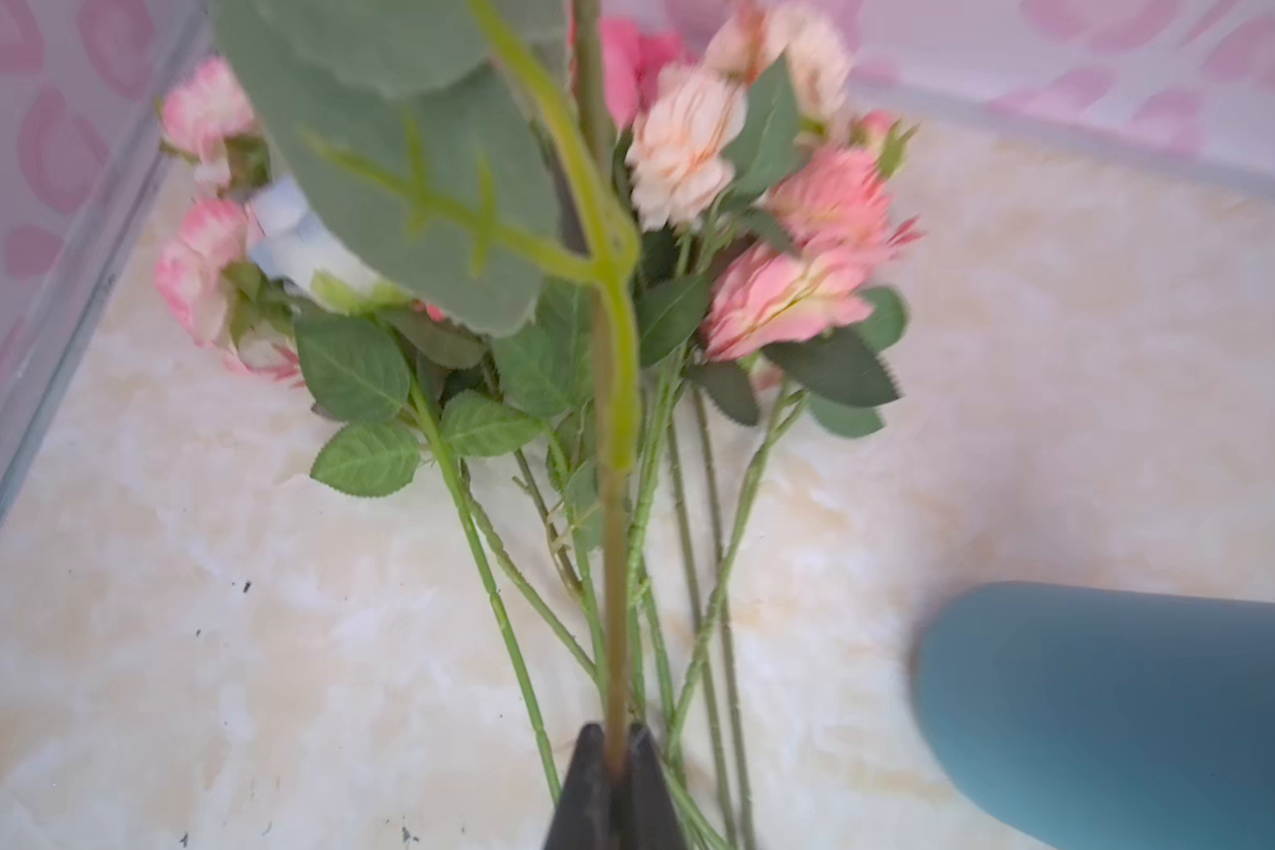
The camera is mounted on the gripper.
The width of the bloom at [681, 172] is 4.1 cm.
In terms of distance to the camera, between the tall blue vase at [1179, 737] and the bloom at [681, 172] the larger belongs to the bloom.
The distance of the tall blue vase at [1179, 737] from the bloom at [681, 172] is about 24.2 cm.
